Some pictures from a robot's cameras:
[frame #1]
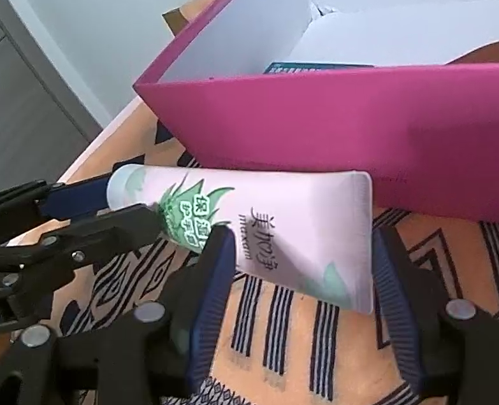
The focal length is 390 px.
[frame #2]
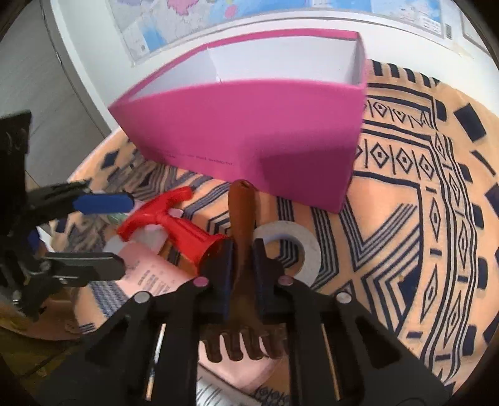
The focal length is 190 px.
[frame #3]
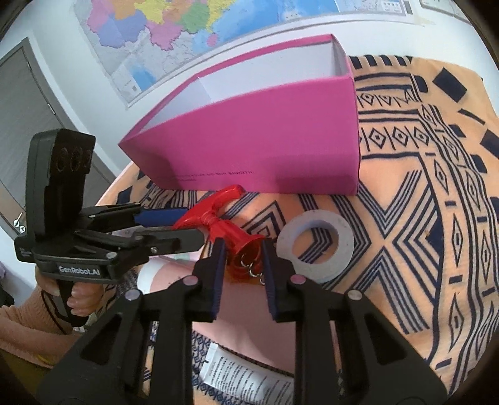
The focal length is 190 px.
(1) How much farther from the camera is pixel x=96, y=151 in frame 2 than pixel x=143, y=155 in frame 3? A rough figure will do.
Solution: 0.16 metres.
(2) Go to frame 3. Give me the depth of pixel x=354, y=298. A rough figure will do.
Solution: 0.06 metres.
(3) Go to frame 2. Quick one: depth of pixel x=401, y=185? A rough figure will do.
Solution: 0.13 metres.
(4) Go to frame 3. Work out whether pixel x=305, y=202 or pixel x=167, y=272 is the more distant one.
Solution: Pixel x=305, y=202.
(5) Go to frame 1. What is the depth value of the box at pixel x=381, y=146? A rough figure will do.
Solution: 0.18 metres.
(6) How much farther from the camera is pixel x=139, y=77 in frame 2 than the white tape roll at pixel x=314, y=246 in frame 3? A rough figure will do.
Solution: 0.44 metres.
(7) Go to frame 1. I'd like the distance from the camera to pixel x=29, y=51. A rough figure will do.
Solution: 1.19 metres.
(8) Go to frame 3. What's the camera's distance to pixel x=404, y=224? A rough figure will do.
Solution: 0.11 metres.
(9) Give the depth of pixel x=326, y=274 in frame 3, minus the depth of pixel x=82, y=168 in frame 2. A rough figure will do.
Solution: -0.24 metres.
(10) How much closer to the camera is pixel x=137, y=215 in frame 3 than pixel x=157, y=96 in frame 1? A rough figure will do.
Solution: 0.09 metres.
